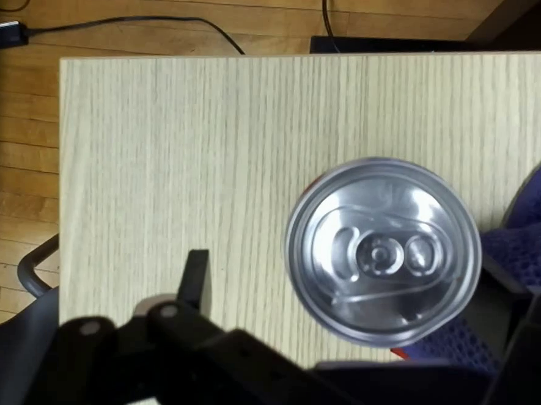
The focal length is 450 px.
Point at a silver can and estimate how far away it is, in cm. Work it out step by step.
Pixel: (382, 254)
Edge pixels: (326, 173), (435, 328)
Size in pixels = √((435 − 326)² + (328 − 173)²) = 189 px
True size ≈ 5.8 cm
Depth = focal length × true size ÷ size in pixels = 450 × 5.8 ÷ 189 = 13.8 cm
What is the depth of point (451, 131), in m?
0.227
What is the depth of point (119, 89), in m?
0.243
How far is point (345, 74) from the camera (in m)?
0.230
